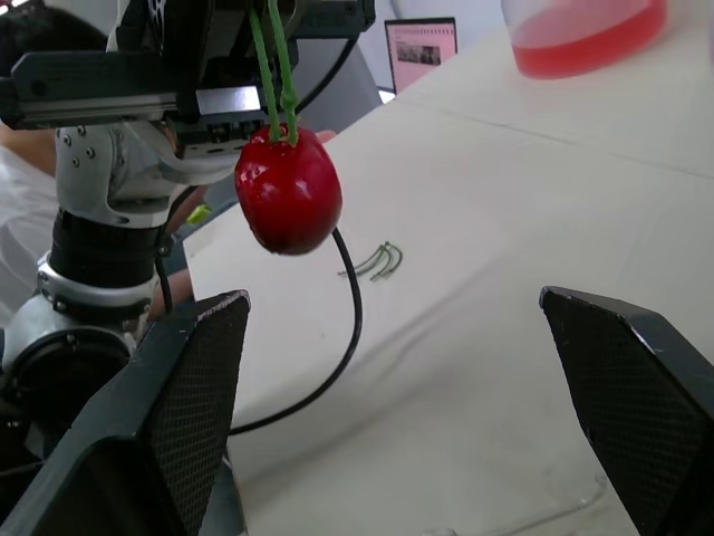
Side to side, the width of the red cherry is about 2.5 cm.
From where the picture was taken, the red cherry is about 10.4 cm away.
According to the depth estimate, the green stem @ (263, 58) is 10.1 cm from the camera.
